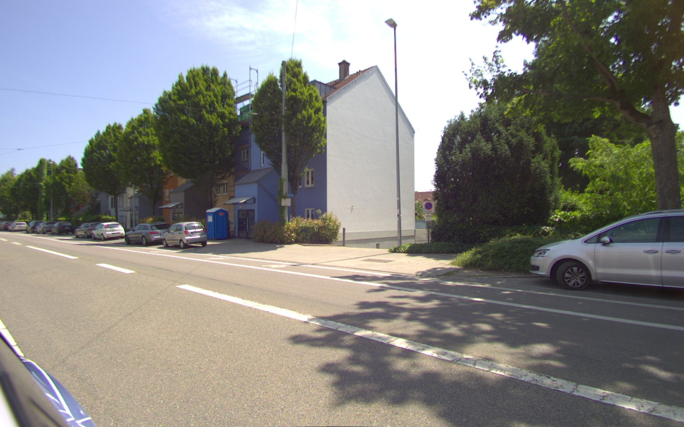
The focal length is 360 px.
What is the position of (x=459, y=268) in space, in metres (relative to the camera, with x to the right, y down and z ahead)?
(3.76, 1.69, 10.94)

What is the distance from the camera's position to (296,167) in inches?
874

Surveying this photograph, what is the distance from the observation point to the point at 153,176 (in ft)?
115

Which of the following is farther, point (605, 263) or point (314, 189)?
point (314, 189)

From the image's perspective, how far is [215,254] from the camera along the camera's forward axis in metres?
17.9

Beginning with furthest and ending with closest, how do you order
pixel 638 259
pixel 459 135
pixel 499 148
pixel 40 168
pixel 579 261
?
pixel 40 168
pixel 459 135
pixel 499 148
pixel 579 261
pixel 638 259

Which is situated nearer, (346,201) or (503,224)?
(503,224)

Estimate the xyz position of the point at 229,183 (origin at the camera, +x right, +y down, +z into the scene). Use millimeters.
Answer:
(-9559, -2487, 31748)

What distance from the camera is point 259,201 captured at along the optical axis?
24925 mm

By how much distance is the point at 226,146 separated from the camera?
2704 cm

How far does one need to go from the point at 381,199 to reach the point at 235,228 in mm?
11450

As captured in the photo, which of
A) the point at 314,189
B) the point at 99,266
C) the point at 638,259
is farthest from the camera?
the point at 314,189

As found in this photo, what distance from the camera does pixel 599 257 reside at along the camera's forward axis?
24.4 feet

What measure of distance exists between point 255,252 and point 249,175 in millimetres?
10548

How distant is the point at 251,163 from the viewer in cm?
2765

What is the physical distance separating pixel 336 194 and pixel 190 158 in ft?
37.9

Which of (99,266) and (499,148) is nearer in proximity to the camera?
(99,266)

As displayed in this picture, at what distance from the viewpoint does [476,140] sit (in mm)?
14580

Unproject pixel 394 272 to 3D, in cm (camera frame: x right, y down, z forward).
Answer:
(174, 176, 1062)

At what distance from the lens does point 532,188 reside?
14.5 m

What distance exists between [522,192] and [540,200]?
872mm

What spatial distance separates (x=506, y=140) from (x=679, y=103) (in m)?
5.33

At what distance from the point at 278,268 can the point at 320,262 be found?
251 centimetres
